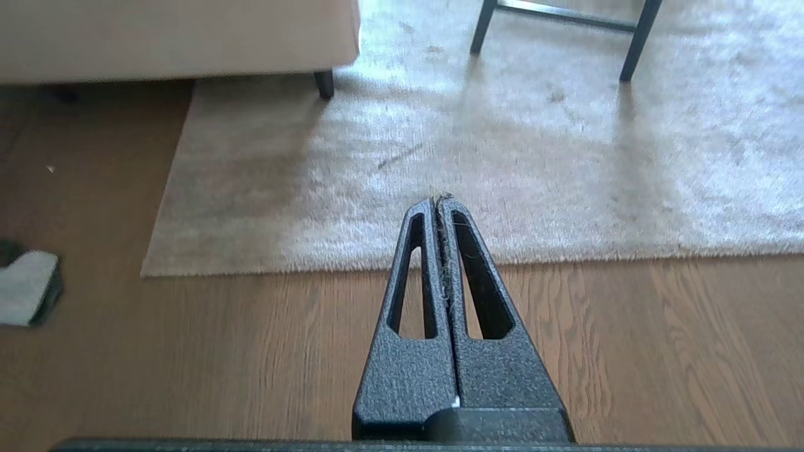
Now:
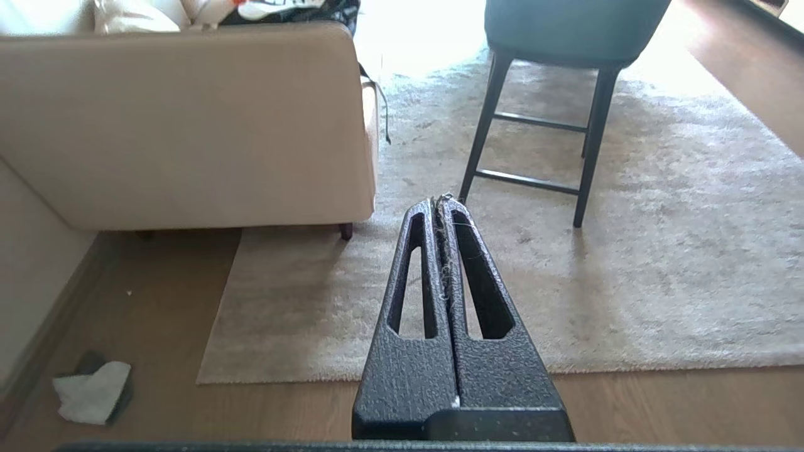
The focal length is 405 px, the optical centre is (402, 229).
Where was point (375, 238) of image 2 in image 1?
[364, 97]
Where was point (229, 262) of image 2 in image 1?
[177, 130]
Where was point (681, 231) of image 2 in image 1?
[761, 85]
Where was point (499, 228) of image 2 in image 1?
[523, 83]
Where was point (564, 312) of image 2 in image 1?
[605, 187]
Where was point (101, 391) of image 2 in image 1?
[20, 286]
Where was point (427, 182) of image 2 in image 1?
[431, 27]
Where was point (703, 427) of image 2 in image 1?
[775, 322]
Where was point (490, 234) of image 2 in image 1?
[511, 91]
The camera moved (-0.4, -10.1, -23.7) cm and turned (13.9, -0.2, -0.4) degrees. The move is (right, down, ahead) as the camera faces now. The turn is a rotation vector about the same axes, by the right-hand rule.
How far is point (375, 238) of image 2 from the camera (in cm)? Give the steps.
In image 1: (364, 97)
Lens distortion: small
Without the rotation = (364, 97) rotated by (-13.9, 0.2, 0.4) degrees = (368, 199)
Disparity in y = 199 − 238 = -39 px
Pixels from centre = 199 − 229 = -30 px
Depth = (focal length × move down − pixels from centre × move ahead) / disparity = (405 × (-10.1) − (-30) × (-23.7)) / (-39) = (-4090.5 − 711) / (-39) = -4801.5 / (-39) = 123.1 cm
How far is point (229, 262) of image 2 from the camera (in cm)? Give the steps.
In image 1: (177, 130)
Lens distortion: small
Without the rotation = (177, 130) rotated by (-13.9, 0.2, 0.4) degrees = (186, 229)
Disparity in x = 186 − 229 = -43 px
Pixels from centre = 186 − 402 = -216 px
Depth = (focal length × move right − pixels from centre × move ahead) / disparity = (405 × (-0.4) − (-216) × (-23.7)) / (-43) = (-162 − 5119.2) / (-43) = -5281.2 / (-43) = 122.8 cm
